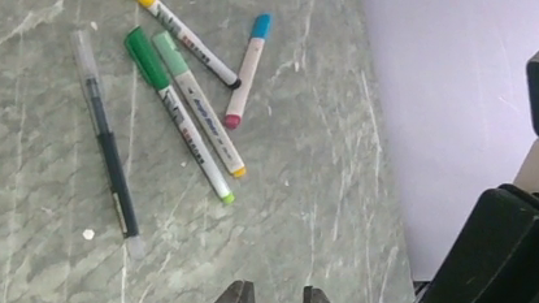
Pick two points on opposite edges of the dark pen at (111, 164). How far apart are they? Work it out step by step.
Real size ≈ 14.2 cm
Endpoints: (77, 32), (136, 258)
Size in the image = √((136 − 77)² + (258 − 32)²) = 234 px
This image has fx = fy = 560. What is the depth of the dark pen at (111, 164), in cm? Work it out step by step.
Distance = focal length × real size ÷ size in the image = 560 × 14.2 ÷ 234 = 34.0 cm
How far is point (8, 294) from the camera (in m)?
0.289
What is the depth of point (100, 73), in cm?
35.1
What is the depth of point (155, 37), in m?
0.388
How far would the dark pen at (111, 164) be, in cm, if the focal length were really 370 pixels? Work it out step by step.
Distance = focal length × real size ÷ size in the image = 370 × 14.2 ÷ 234 = 22.5 cm
